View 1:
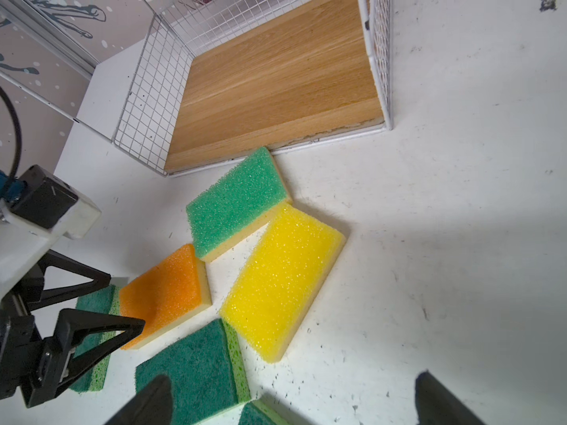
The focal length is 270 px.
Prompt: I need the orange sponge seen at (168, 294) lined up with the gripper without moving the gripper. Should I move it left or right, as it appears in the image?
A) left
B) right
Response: B

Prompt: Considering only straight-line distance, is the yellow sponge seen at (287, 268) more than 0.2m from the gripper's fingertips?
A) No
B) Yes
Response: A

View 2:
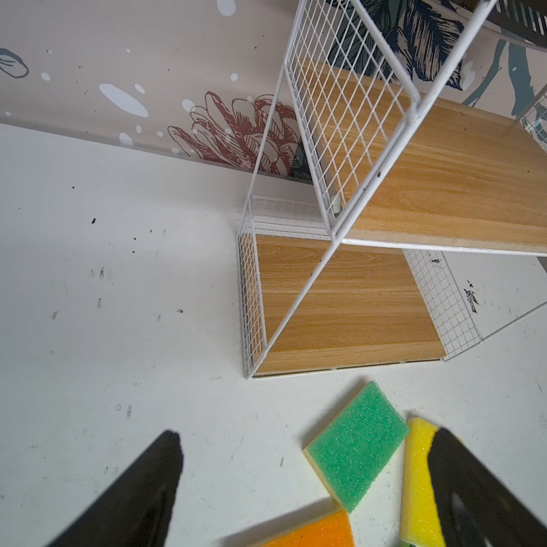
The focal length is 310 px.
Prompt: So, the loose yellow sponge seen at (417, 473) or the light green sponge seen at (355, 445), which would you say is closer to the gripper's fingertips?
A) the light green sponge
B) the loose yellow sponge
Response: A

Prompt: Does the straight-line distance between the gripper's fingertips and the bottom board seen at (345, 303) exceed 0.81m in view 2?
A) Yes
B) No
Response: B

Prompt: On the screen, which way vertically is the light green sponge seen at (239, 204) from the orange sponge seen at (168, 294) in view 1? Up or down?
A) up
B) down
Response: A

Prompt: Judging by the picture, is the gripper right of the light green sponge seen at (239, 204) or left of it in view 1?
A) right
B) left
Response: A

